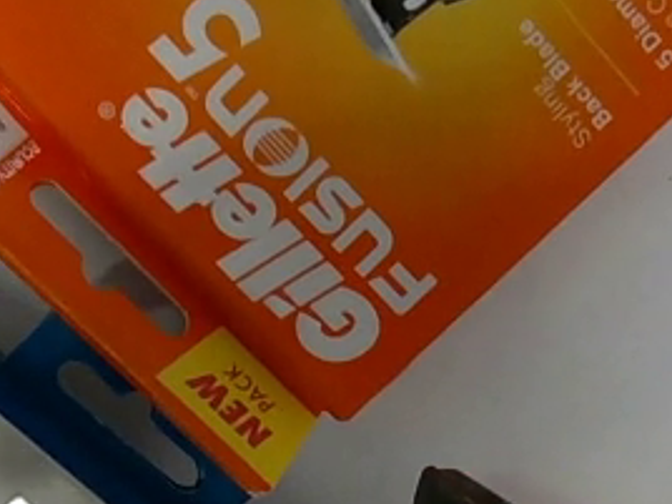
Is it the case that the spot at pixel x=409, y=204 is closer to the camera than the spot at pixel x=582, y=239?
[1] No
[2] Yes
2
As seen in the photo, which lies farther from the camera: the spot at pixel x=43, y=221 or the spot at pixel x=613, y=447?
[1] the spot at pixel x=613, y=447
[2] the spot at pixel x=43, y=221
1
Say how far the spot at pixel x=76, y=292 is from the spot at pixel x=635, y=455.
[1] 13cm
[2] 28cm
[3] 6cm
1
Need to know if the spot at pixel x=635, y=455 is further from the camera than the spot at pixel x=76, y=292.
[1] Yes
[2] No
1
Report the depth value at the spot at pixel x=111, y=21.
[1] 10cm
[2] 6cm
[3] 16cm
3
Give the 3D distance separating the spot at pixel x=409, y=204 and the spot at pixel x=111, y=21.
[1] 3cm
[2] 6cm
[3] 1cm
2
